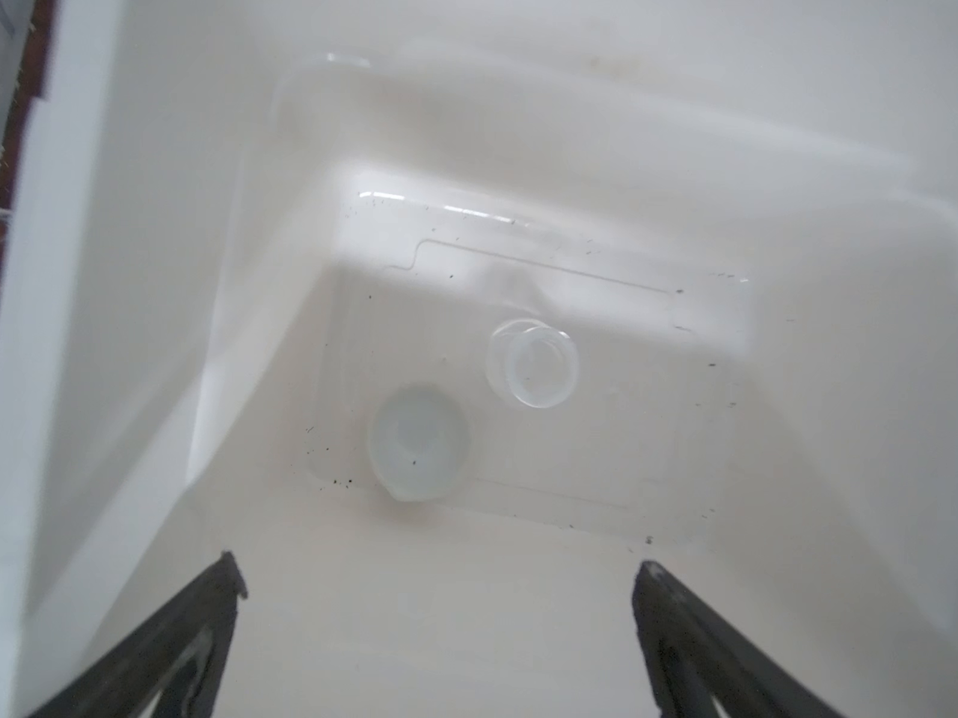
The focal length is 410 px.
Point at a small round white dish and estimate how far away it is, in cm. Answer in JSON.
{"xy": [416, 450], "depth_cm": 26.2}
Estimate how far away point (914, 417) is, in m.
0.178
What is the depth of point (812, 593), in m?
0.202
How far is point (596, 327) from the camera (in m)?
0.264
